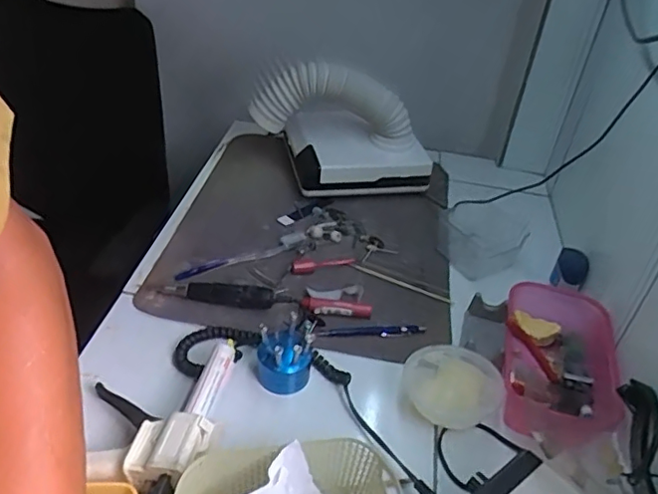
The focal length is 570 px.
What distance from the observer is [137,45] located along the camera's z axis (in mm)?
1193

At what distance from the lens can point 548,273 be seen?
0.772m

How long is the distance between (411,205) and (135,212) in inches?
27.87

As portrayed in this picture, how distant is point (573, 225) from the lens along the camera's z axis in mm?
950

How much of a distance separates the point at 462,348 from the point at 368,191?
0.331 metres

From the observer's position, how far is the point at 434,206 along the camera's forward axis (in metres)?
0.861

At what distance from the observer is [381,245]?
2.636ft

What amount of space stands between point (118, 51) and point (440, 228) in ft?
2.750

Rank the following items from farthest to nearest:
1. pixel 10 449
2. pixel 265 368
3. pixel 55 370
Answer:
pixel 265 368 > pixel 55 370 > pixel 10 449

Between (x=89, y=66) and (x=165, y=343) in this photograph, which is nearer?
(x=165, y=343)

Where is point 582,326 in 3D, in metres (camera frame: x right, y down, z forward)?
(0.300, 0.093, 0.676)

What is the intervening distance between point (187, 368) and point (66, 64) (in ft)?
3.094

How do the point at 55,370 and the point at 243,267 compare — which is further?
the point at 243,267

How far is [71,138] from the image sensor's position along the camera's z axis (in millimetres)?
1321

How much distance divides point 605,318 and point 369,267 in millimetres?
292

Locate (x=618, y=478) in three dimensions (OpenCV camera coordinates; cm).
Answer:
(24.3, 19.4, 48.1)

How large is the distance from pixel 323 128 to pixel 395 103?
15.0 centimetres

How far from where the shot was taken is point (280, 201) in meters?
0.887

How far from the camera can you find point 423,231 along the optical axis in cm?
82.3

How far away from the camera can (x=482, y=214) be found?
805 millimetres

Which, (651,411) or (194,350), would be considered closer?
(651,411)

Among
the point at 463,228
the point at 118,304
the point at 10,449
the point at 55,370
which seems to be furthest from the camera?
the point at 463,228

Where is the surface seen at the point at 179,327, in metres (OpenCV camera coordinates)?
(-0.178, 0.095, 0.675)
